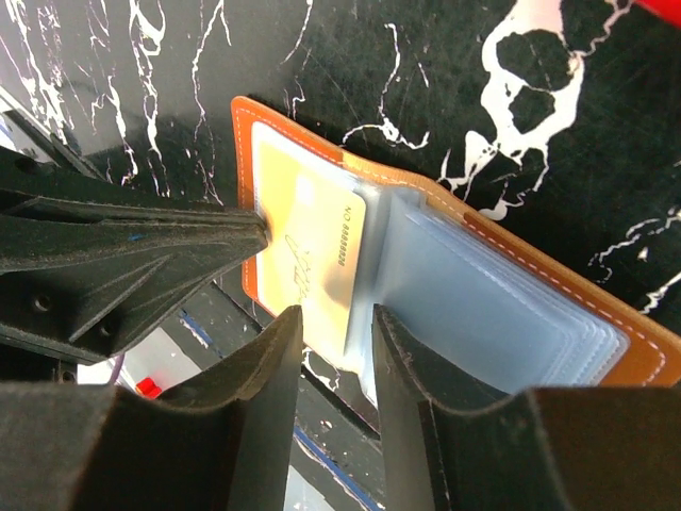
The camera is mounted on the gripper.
Suppose two copies of the card holder located at (487,300) slid sideways at the same speed in opposite directions. Which way, right or left, is the one that exits the photo first going?
a) right b) left
a
Cropping away the half of the image with the part of the card holder located at (487,300), which half would be kept, right or left?
a) right b) left
b
